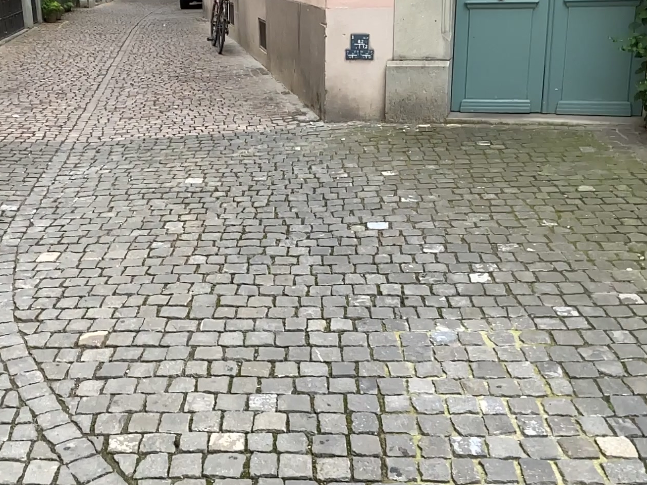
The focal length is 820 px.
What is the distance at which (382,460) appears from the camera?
8.18 ft

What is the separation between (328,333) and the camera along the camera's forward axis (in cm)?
323

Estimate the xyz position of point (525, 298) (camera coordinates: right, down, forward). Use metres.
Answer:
(0.84, 0.23, 3.54)

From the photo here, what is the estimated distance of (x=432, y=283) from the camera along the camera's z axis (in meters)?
3.68

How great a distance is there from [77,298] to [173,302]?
0.44m

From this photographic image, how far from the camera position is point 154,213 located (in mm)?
4564

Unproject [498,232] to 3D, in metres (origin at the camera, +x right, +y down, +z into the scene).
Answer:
(0.88, -0.05, 4.24)

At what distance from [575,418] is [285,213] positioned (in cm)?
222

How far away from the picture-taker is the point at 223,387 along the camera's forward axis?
2.84m

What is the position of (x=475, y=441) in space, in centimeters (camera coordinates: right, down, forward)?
(46, 61, 259)

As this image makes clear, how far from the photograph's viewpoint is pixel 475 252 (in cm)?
401

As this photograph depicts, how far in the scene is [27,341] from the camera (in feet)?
10.3

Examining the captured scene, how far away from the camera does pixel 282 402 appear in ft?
9.07

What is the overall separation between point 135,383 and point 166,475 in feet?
1.78

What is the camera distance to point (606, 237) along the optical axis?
4188 millimetres
